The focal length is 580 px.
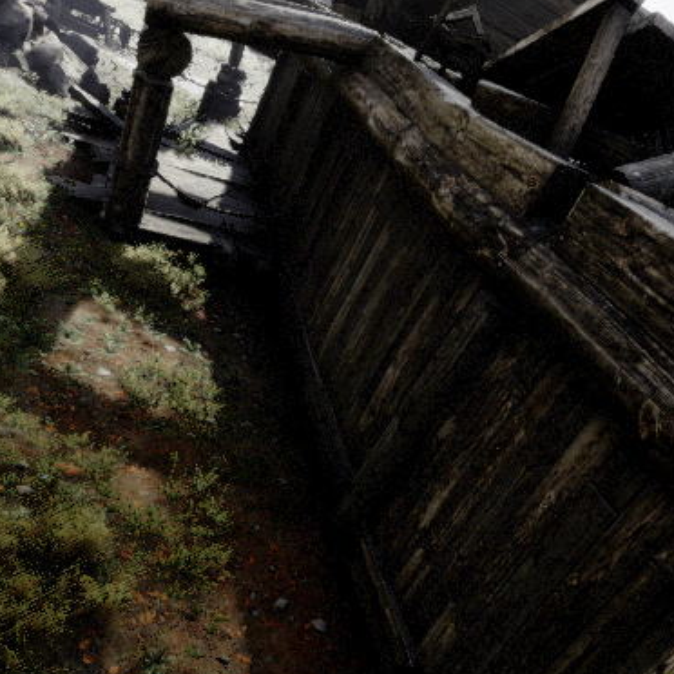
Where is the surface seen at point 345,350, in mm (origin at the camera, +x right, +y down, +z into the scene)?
(103, 161, 5806)

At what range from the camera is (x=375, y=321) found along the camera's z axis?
17.5ft

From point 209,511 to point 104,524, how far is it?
891mm

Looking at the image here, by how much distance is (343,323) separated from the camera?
6.00 m

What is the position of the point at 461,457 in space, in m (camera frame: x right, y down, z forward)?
(0.81, 0.79, 3.64)

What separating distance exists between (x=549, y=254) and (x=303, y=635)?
3030 mm

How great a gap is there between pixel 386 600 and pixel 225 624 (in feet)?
3.61

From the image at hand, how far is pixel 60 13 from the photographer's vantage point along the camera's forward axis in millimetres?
17631

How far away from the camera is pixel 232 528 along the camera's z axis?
4.35 metres

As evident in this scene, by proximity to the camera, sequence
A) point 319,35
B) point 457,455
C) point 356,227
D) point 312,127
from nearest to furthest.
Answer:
point 457,455 → point 356,227 → point 319,35 → point 312,127

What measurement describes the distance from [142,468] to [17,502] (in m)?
0.91

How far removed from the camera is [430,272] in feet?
15.5

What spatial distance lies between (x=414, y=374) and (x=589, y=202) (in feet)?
5.86

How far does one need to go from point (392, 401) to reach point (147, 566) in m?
2.13

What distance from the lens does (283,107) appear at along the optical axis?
10.7 meters

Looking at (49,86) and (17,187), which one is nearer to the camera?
(17,187)

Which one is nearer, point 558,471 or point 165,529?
point 558,471

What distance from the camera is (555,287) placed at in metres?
3.22

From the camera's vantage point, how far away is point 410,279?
16.4 feet

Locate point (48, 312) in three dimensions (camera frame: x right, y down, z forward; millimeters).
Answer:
(-2724, -188, 5922)

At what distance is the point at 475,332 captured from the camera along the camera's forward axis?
12.4ft

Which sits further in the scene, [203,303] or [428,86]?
[203,303]

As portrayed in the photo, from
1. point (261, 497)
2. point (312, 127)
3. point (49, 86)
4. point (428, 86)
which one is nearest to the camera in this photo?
point (261, 497)
